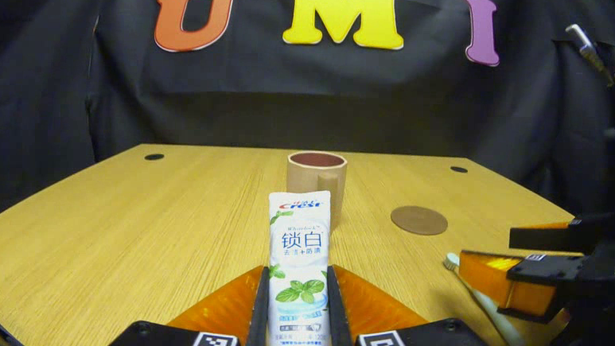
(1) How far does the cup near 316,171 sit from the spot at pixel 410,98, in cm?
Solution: ~52.9 centimeters
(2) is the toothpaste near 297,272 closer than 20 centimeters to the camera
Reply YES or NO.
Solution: YES
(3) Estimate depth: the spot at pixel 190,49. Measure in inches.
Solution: ~23.9 inches
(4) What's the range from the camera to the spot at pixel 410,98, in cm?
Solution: ~67.1 centimeters
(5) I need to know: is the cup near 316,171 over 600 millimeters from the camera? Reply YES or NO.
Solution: NO
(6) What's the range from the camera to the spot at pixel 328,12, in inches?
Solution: ~22.7 inches
